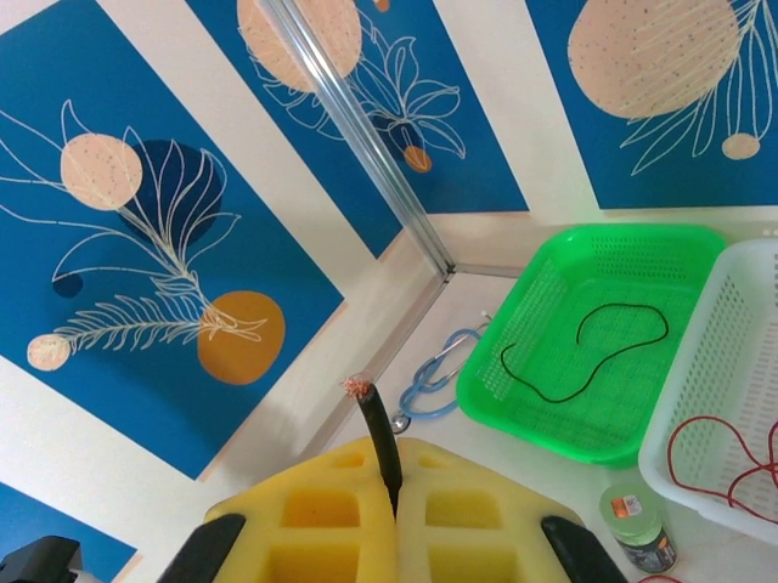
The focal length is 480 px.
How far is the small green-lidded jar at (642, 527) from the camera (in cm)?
43.3
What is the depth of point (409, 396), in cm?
83.6
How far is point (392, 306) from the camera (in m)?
1.024
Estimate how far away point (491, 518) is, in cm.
7.1
